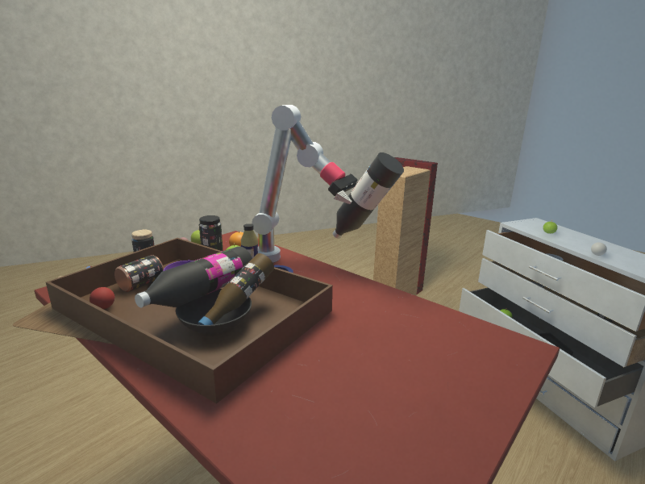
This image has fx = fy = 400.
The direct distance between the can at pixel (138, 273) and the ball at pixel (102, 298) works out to 12.5 centimetres.
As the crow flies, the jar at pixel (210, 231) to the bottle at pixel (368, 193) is 51.3 centimetres.
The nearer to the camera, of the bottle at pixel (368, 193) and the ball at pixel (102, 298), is the ball.
